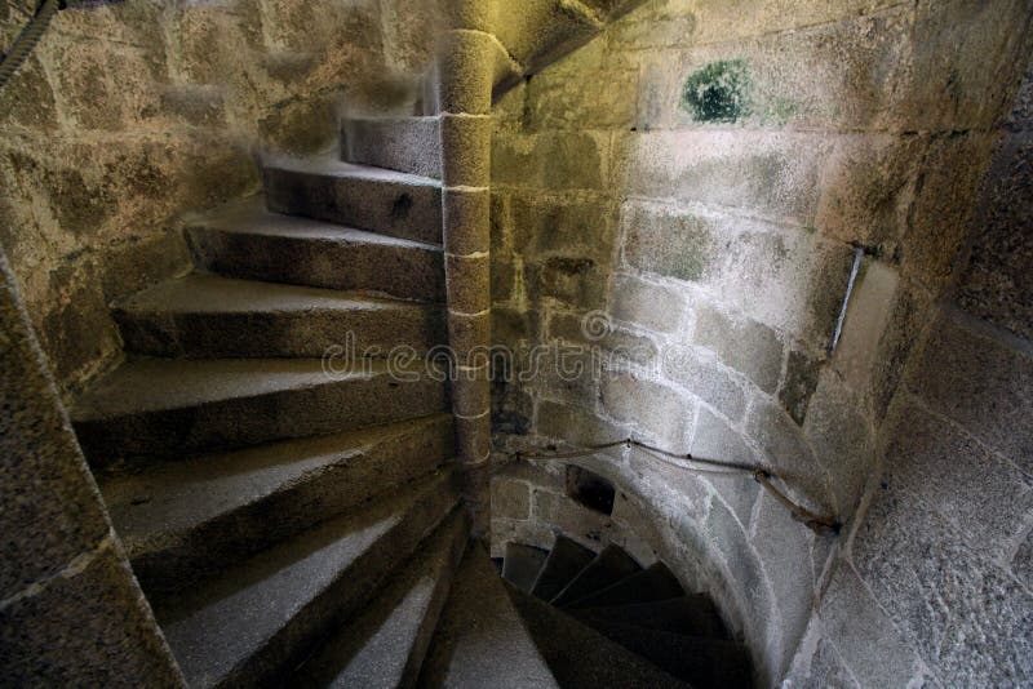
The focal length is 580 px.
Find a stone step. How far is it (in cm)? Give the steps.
Position in the image: (244, 403)
Endpoints: (71, 416), (443, 385)
Apparent size = √((443 − 71)² + (416 − 385)²) = 373 px
True size ≈ 80.0 cm
Distance = focal length × true size / apparent size = 580 × 80.0 / 373 = 124.4 cm
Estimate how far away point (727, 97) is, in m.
1.20
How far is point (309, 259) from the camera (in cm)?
141.2
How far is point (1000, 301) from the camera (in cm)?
69.1
